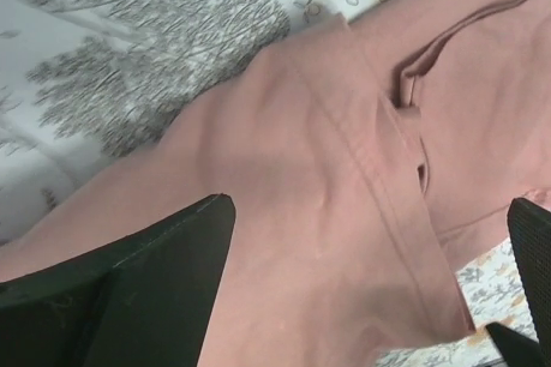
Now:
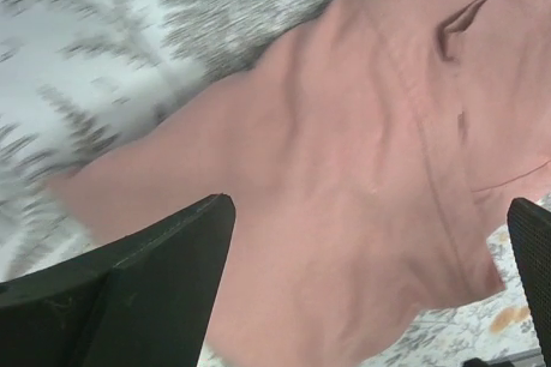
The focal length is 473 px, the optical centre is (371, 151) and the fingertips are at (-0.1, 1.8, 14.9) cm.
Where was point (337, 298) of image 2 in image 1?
[288, 352]
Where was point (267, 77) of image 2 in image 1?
[179, 148]
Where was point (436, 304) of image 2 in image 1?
[400, 344]
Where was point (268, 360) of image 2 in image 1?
out of view
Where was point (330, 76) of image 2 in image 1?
[257, 142]
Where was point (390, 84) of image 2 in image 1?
[331, 146]
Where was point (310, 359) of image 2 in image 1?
out of view
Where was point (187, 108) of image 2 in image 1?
[85, 190]
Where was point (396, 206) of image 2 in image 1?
[349, 263]
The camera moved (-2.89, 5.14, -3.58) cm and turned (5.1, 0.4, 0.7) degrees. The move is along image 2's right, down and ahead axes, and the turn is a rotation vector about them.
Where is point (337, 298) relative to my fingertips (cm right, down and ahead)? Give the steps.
Same point in image 1: (288, 352)
Lens distortion: small
Without the rotation = (288, 352) rotated by (-5.1, -0.4, -0.7) degrees = (284, 405)
Shift in y = 405 - 298 = 107 px
Pixels from centre = 405 - 151 = 254 px
Depth = (focal length · move down - pixels from centre · move ahead) / shift = (473 · 5.14 - 254 · (-3.58)) / 107 = (2431.22 - (-909.32)) / 107 = 3340.54 / 107 = 31.2 cm
Right of the camera = (x - centre x) · depth / focal length = (337 - 371) · 31.2 / 473 = -2.2 cm
Down from the camera = (y - centre y) · depth / focal length = (298 - 151) · 31.2 / 473 = 9.7 cm
Offset = (right, down, depth) - fingertips = (-2.2, 9.7, 31.2) - (-0.1, 1.8, 14.9) = (-2.1, 7.9, 16.3) cm
Between the fingers? no
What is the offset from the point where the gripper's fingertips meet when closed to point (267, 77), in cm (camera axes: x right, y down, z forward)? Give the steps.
Same point in image 1: (179, 148)
Lens distortion: small
Without the rotation = (179, 148) rotated by (-5.1, -0.4, -0.7) degrees = (175, 193)
Shift in y = 193 - 77 = 116 px
Pixels from centre = 193 - 151 = 42 px
Depth = (focal length · move down - pixels from centre · move ahead) / shift = (473 · 5.14 - 42 · (-3.58)) / 116 = (2431.22 - (-150.36)) / 116 = 2581.58 / 116 = 22.3 cm
Right of the camera = (x - centre x) · depth / focal length = (267 - 371) · 22.3 / 473 = -4.9 cm
Down from the camera = (y - centre y) · depth / focal length = (77 - 151) · 22.3 / 473 = -3.5 cm
Offset = (right, down, depth) - fingertips = (-4.9, -3.5, 22.3) - (-0.1, 1.8, 14.9) = (-4.8, -5.3, 7.4) cm
Between the fingers? no
